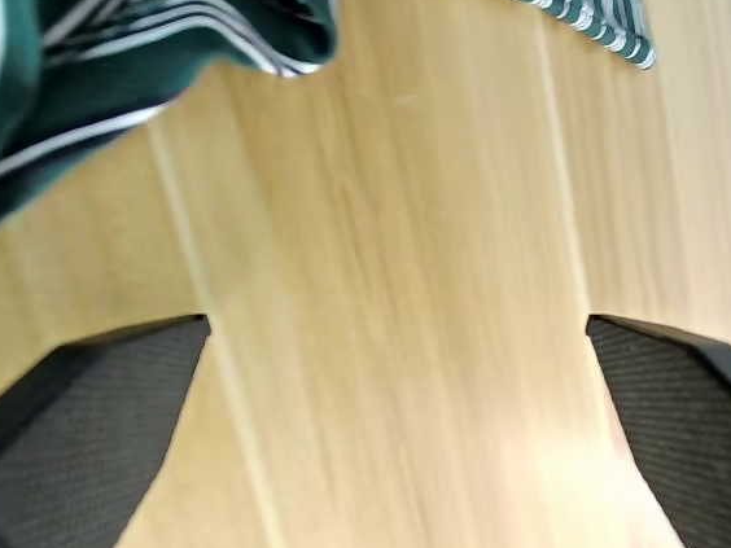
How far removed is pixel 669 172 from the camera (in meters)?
0.290

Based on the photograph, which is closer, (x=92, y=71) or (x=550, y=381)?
(x=92, y=71)

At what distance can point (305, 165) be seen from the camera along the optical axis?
0.133 metres

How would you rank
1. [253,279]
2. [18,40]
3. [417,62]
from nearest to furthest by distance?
1. [18,40]
2. [253,279]
3. [417,62]

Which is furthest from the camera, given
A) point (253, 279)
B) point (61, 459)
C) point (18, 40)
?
point (253, 279)

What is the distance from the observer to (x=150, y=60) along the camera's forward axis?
0.336 feet

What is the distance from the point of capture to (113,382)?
0.224 feet

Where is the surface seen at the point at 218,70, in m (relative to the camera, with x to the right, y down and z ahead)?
(-0.042, -0.058, 0.116)

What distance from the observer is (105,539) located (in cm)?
6.5

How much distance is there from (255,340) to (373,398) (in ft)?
0.164

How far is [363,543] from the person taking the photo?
135 mm

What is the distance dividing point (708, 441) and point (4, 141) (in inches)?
5.65

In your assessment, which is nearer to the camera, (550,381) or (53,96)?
(53,96)

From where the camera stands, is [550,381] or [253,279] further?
[550,381]

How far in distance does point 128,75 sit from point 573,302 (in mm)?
219

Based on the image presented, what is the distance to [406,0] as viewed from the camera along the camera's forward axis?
0.534ft

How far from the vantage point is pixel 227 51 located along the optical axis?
11.5 centimetres

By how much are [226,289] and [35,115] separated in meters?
0.058

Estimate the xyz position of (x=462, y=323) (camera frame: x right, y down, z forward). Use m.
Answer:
(0.042, 0.022, 0.171)

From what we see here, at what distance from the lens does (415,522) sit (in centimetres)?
14.9

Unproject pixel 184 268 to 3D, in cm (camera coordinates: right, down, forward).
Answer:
(-5.0, -0.1, 10.9)

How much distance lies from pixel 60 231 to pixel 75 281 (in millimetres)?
12

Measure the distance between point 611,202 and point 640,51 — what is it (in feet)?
0.360
